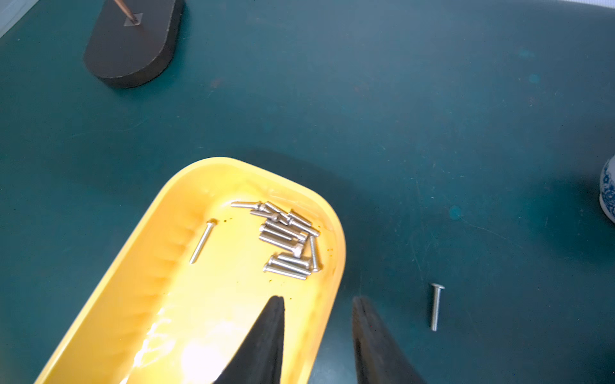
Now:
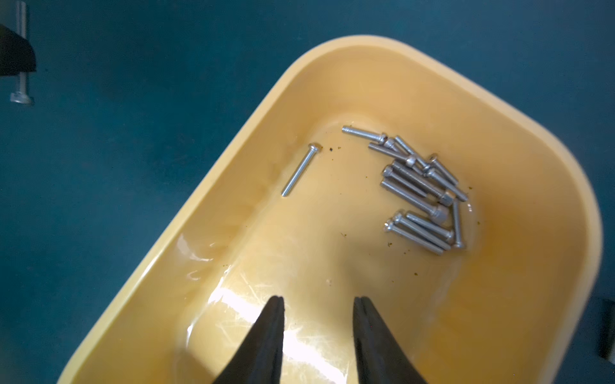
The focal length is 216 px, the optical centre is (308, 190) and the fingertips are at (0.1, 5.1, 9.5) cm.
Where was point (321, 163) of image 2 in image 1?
[218, 233]
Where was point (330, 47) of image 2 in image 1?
[190, 168]
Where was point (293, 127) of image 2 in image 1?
[184, 216]
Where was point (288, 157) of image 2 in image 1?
[190, 234]
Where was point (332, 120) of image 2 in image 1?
[222, 201]
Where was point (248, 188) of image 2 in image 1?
[154, 266]
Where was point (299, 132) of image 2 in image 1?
[193, 217]
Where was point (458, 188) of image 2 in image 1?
[312, 228]
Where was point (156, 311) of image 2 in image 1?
[87, 371]
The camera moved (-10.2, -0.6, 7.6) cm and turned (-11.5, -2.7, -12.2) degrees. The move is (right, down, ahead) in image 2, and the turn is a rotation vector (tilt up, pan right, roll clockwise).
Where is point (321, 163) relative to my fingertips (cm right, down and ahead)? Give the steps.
In image 1: (218, 233)
Lens distortion: small
Without the rotation = (218, 233) rotated by (11.5, 2.7, 12.2) degrees = (228, 171)
Disparity in x = 228 - 321 = -93 px
Pixels from centre = 228 - 308 = -80 px
Depth = (focal length · move right - pixels from centre · move ahead) / disparity = (216 · (-10.2) - (-80) · 7.6) / (-93) = (-2203.2 - (-608)) / (-93) = -1595.2 / (-93) = 17.2 cm
Right of the camera ≈ 1.0 cm
Down from the camera ≈ -1.9 cm
Offset = (right, down, depth) - fingertips = (1.0, -1.9, 17.2) - (0.1, 5.1, 9.5) = (0.9, -7.0, 7.7) cm
Between the fingers? no
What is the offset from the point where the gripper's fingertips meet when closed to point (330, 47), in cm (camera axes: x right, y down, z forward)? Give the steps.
In image 1: (190, 168)
Lens distortion: small
Without the rotation = (190, 168) rotated by (11.5, 2.7, 12.2) degrees = (209, 99)
Disparity in x = 209 - 330 = -121 px
Pixels from centre = 209 - 308 = -99 px
Depth = (focal length · move right - pixels from centre · move ahead) / disparity = (216 · (-10.2) - (-99) · 7.6) / (-121) = (-2203.2 - (-752.4)) / (-121) = -1450.8 / (-121) = 12.0 cm
Right of the camera ≈ 1.2 cm
Down from the camera ≈ -7.4 cm
Offset = (right, down, depth) - fingertips = (1.2, -7.4, 12.0) - (0.1, 5.1, 9.5) = (1.1, -12.5, 2.5) cm
Between the fingers? no
